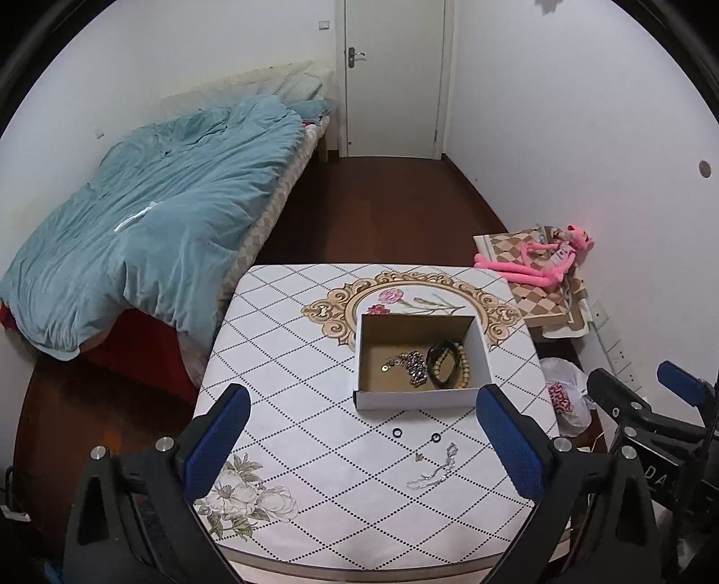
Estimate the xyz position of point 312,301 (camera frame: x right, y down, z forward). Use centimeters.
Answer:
(-8.9, -0.8, 49.4)

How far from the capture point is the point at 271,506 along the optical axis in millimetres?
266

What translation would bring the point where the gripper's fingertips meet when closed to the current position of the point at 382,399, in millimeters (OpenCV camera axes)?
(26, 81, 195)

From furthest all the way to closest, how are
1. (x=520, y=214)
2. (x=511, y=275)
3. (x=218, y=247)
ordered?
(x=520, y=214), (x=511, y=275), (x=218, y=247)

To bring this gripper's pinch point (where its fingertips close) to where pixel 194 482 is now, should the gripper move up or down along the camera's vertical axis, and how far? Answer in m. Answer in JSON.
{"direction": "down", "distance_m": 0.019}

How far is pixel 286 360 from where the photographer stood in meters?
0.41

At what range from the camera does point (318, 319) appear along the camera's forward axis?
0.47m

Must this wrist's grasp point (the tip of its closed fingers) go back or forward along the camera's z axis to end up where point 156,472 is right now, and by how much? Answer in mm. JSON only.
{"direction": "back", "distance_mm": 80}

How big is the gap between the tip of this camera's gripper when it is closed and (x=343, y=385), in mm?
271

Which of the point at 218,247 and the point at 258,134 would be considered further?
the point at 258,134

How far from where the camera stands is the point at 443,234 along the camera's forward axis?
4.671 ft

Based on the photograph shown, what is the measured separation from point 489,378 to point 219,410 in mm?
322

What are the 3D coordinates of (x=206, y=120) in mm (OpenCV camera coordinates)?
(-1003, -1195, 1275)

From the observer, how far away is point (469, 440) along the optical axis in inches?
12.87

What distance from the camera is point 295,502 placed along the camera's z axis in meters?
0.27

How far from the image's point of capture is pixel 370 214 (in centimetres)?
153.5

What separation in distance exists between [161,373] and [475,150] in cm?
203.5

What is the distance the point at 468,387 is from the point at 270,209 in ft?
2.30

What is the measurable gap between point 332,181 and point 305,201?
34.0 cm

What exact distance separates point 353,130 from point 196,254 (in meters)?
2.14

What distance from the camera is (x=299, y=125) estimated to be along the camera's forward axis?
3.606ft

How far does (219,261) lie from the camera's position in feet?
1.53

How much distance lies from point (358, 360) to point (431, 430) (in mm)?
142

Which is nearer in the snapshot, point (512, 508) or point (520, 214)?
point (512, 508)

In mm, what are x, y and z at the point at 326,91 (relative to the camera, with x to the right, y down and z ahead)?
(-269, -1617, 1618)

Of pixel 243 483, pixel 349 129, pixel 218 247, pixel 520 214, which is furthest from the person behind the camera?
pixel 349 129

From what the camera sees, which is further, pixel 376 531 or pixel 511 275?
pixel 511 275
